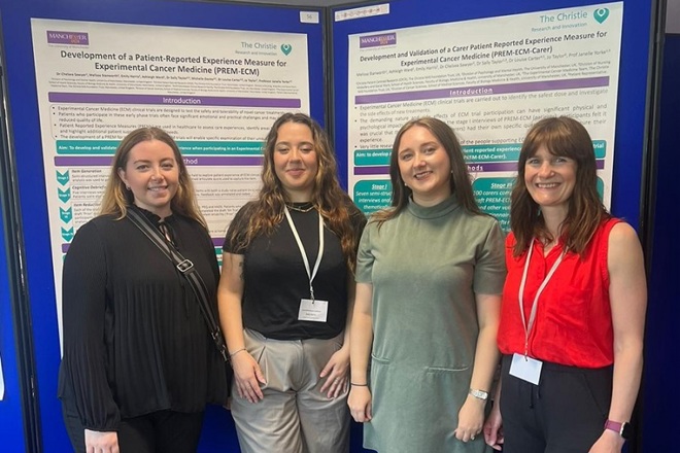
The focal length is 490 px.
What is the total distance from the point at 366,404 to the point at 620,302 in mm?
879

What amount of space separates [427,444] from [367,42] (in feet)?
5.18

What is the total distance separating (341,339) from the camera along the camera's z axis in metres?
1.84

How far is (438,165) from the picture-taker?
5.08ft

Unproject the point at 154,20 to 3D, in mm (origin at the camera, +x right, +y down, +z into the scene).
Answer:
(-766, -851, 2012)

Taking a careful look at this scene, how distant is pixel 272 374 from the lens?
5.75ft

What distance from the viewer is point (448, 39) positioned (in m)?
1.94

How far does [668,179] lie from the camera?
6.66ft

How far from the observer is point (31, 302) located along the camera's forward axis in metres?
1.99

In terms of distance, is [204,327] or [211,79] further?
[211,79]

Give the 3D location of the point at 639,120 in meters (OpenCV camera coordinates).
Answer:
(1.03, -0.36, 1.69)

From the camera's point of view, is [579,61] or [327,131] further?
[327,131]

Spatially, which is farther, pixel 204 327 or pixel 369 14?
pixel 369 14

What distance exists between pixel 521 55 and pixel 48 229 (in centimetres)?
198

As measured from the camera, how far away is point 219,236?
220 cm

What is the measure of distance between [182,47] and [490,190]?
1.40 meters

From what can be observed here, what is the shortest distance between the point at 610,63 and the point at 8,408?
8.95 feet

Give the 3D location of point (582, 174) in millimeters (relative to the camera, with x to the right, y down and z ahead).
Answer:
(678, -145, 1363)

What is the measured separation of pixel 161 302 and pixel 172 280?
0.08 meters

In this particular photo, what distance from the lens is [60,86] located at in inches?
77.2

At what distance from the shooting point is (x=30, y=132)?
1.94 metres
